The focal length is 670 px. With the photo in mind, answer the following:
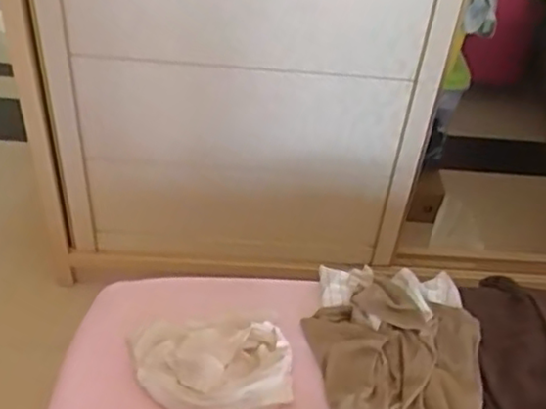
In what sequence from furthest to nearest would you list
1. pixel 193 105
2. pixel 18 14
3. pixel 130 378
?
pixel 193 105 > pixel 18 14 > pixel 130 378

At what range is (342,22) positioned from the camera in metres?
1.286

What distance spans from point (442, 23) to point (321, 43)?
9.17 inches

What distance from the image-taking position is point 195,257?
1623mm

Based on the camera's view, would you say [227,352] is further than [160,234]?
No

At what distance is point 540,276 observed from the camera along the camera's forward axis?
69.89 inches

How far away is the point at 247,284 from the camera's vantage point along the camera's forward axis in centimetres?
112.8

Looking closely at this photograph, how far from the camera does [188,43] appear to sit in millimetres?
1284

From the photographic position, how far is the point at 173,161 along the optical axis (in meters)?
1.478

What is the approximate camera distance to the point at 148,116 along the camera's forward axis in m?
1.398

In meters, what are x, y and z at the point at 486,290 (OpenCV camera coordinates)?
(0.378, 0.151, 1.170)

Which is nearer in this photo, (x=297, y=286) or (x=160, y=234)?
(x=297, y=286)

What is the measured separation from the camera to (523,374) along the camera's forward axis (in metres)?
1.001

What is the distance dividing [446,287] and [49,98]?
2.754 ft

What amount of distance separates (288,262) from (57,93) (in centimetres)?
65.1

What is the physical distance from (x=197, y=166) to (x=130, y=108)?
0.200 meters

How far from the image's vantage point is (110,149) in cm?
144.5

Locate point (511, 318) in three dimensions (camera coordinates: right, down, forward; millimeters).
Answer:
(392, 188, 1088)

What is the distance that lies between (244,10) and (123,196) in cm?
52.9

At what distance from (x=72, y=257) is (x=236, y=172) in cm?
45.5

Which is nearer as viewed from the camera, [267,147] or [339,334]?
[339,334]

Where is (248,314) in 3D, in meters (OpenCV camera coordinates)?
(-0.039, 0.174, 1.056)

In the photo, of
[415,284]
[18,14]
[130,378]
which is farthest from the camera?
[18,14]
